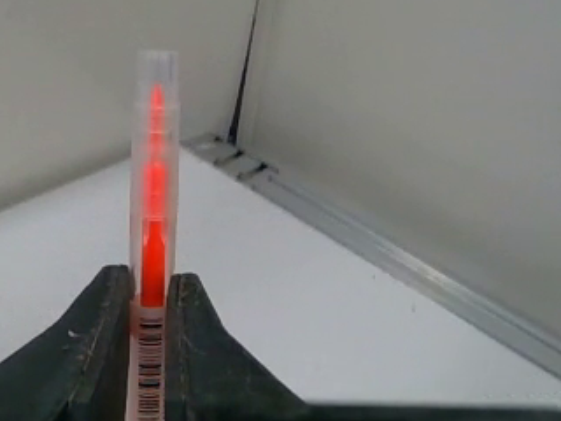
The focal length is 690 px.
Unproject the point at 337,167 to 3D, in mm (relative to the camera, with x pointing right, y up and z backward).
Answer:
(55, 43, -704)

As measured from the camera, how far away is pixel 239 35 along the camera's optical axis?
673mm

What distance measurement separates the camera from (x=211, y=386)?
0.084 meters

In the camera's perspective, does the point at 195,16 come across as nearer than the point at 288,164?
Yes

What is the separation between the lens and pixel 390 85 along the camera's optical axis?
64.3cm

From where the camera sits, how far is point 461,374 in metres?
0.499

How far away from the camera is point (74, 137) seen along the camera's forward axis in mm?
542

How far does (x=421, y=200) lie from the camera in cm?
66.9

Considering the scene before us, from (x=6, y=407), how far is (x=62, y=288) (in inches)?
15.74

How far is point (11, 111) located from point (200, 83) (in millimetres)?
228

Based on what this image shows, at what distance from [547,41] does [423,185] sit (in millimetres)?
164

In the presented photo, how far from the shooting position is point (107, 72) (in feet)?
1.759

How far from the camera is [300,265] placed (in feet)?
1.802

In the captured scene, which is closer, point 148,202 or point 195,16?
point 148,202

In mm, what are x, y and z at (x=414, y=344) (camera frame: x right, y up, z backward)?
(94, -96, -509)

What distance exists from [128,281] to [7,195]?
0.417 m
